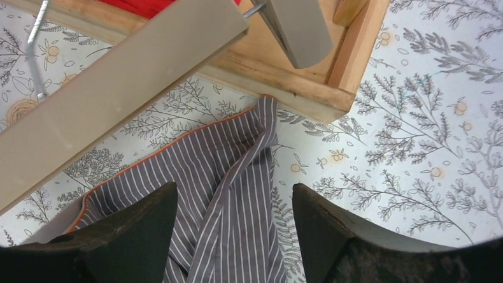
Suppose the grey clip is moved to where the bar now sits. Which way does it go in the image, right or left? left
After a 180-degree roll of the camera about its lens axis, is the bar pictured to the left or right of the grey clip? right
